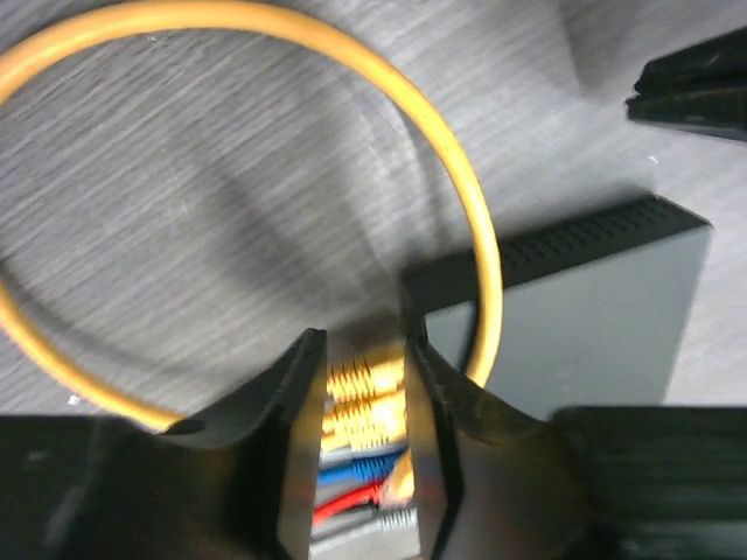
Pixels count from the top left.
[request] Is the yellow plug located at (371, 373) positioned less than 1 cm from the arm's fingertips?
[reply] no
